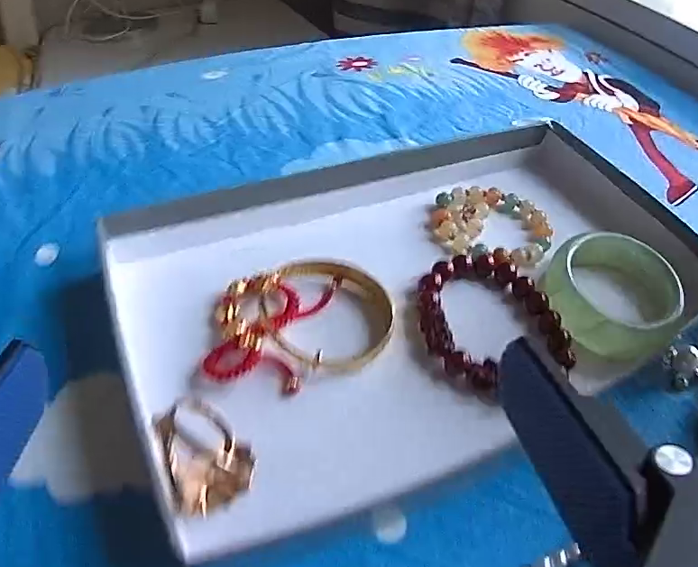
Of point column 186, row 125 and the tray seen at column 132, row 230, the one nearer the lens is the tray seen at column 132, row 230.
Taking point column 50, row 520 as the reference, point column 298, row 342 is farther away by 7.0 cm.
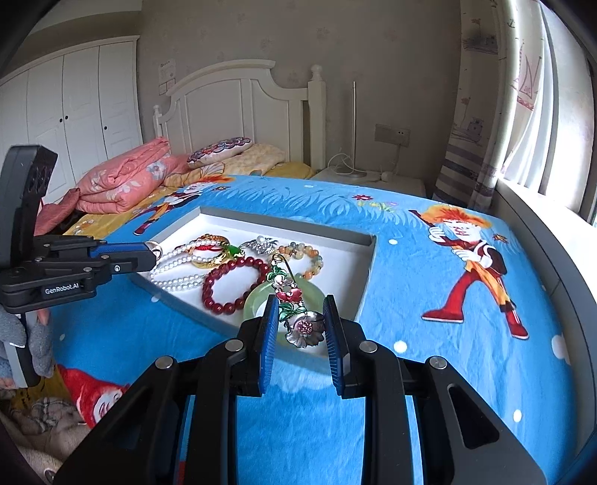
Of point column 174, row 231 and the flower brooch seen at column 304, row 328, the one nearer the lens is the flower brooch seen at column 304, row 328.
Taking point column 427, row 279 as the reference, point column 234, row 219 is farther away by 10.3 cm.
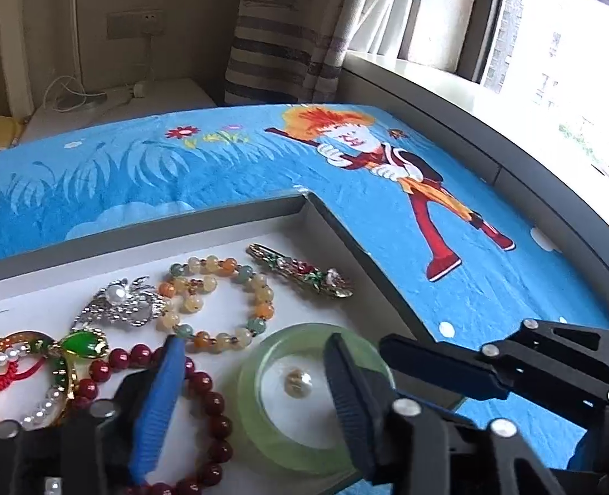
Of the white tray seen at column 194, row 232 and point column 258, row 35, the one nearer the lens is the white tray seen at column 194, row 232.
Taking point column 64, row 437 as the reference, point column 347, row 63 is farther away by 57.6 cm.
